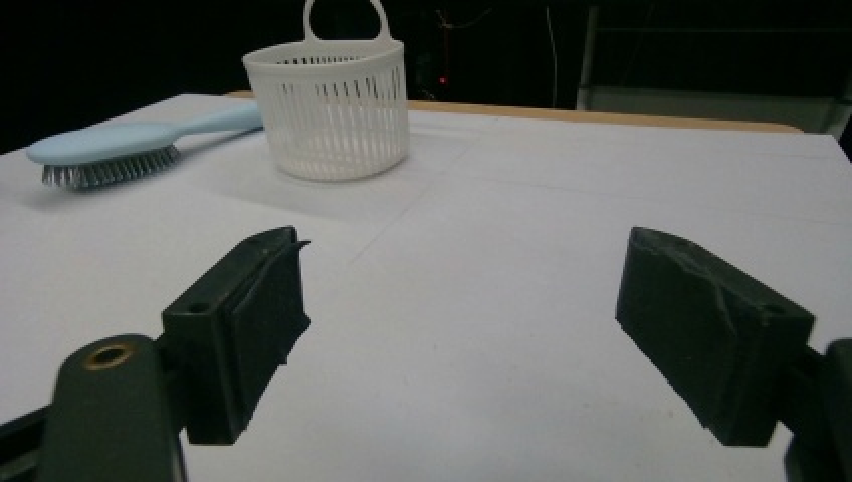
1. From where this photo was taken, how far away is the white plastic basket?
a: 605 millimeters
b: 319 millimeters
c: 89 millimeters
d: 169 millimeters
b
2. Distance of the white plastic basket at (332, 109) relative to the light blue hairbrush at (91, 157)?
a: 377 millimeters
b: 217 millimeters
b
